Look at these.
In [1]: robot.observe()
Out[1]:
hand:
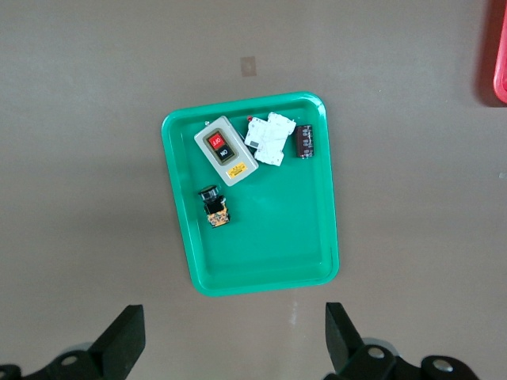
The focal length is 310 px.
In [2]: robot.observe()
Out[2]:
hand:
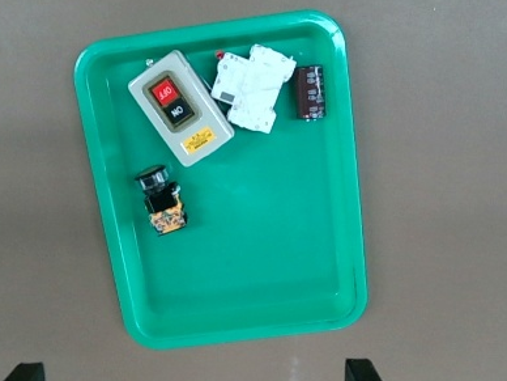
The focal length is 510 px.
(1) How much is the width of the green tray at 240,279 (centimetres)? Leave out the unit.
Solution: 26.6
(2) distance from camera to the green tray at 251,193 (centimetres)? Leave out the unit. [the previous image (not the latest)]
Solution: 53.6
